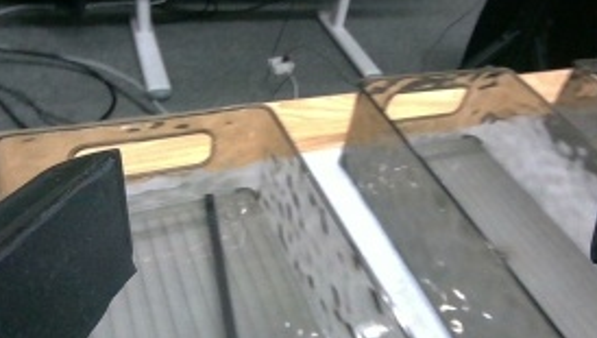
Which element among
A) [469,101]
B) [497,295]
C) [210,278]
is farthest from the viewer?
[469,101]

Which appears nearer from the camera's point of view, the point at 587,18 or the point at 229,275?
the point at 229,275

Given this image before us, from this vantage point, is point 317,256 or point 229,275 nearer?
point 317,256

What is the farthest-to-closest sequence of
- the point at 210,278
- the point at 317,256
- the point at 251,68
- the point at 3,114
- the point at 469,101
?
the point at 251,68
the point at 3,114
the point at 469,101
the point at 210,278
the point at 317,256

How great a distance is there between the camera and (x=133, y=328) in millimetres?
264

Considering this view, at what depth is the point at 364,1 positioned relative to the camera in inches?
85.23

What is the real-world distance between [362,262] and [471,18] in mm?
2294

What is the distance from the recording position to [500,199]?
389 millimetres

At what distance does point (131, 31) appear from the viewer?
1689 millimetres

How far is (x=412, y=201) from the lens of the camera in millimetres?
304

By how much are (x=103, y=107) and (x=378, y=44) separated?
106.2cm

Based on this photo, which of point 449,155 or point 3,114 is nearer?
point 449,155

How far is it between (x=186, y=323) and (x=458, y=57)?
1.87 m

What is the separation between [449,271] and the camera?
0.28 meters

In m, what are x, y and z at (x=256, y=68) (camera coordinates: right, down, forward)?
(-0.144, -0.345, 1.625)

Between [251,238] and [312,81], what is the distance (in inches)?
53.21

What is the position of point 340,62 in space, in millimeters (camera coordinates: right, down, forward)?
(160, -398, 1748)

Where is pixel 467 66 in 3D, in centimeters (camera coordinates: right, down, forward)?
(58.7, -35.6, 160.8)

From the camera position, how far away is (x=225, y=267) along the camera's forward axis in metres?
0.30

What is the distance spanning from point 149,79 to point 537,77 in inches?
45.19

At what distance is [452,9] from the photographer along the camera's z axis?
226.7 cm

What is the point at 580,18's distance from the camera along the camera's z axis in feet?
4.41

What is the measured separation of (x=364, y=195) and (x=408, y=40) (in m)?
1.72
